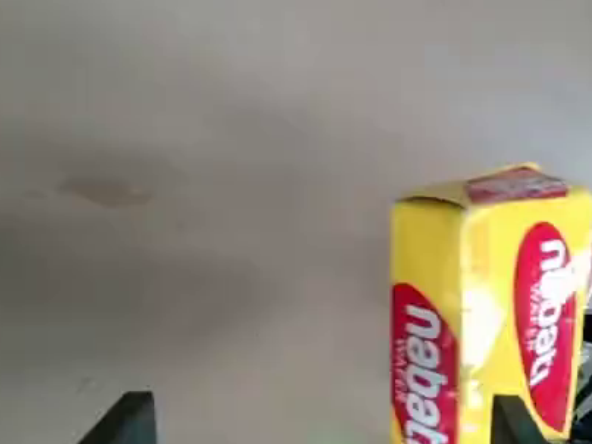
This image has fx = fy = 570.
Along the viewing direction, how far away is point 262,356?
0.734 meters
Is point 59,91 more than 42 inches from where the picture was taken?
no
